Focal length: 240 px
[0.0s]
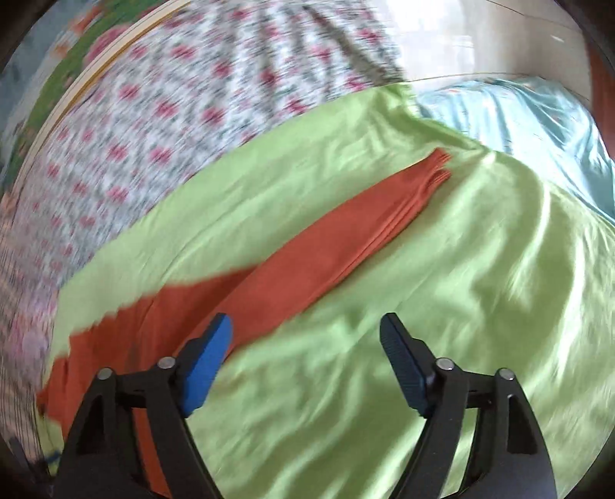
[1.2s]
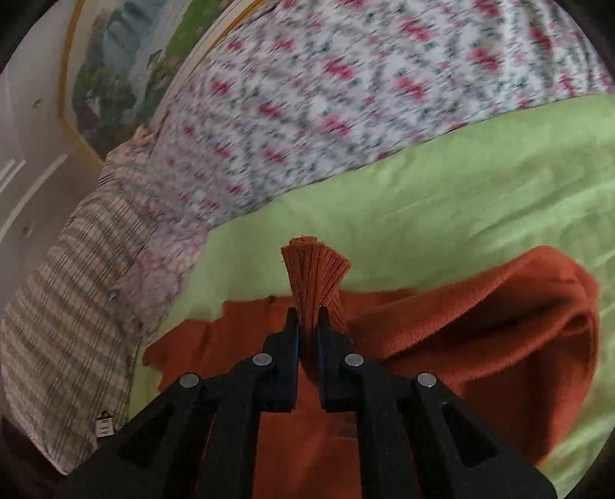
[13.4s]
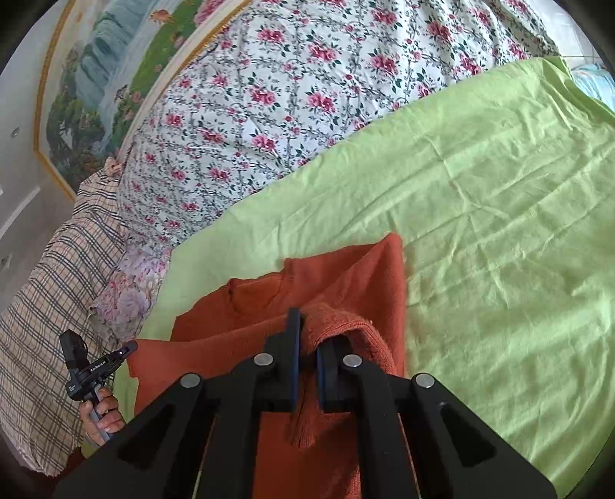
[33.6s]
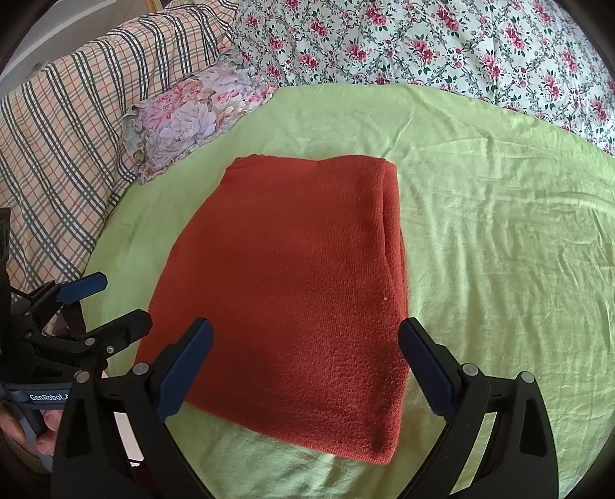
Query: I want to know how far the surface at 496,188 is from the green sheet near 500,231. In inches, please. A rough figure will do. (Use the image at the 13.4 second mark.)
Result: 2 inches.
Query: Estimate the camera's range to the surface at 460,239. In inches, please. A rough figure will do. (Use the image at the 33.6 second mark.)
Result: 8 inches.
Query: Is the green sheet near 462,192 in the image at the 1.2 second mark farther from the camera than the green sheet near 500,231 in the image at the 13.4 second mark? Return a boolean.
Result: True
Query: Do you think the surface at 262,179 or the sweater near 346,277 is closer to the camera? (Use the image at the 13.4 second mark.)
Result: The sweater near 346,277.
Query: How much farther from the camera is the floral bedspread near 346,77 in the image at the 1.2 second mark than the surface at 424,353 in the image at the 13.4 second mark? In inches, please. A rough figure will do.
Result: 5 inches.
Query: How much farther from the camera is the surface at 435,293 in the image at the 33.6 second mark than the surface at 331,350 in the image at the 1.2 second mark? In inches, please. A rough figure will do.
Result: 4 inches.
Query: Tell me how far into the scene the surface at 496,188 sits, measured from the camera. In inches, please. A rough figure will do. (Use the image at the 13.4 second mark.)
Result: 7 inches.
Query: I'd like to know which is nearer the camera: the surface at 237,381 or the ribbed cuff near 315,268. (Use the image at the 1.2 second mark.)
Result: The surface at 237,381.
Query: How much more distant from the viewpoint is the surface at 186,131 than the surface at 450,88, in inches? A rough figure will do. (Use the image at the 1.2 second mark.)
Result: 8 inches.
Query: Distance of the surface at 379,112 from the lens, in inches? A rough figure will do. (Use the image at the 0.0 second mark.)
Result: 14 inches.
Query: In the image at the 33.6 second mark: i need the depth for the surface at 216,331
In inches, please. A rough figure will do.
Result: 7 inches.
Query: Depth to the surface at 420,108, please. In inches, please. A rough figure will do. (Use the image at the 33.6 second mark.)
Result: 13 inches.
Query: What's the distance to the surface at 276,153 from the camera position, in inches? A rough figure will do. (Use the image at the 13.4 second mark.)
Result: 17 inches.
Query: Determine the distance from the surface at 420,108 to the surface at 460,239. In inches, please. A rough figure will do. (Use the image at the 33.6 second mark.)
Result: 11 inches.
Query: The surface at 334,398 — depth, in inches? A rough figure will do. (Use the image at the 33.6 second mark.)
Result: 5 inches.
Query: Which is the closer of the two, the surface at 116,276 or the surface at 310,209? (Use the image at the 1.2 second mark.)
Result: The surface at 310,209.
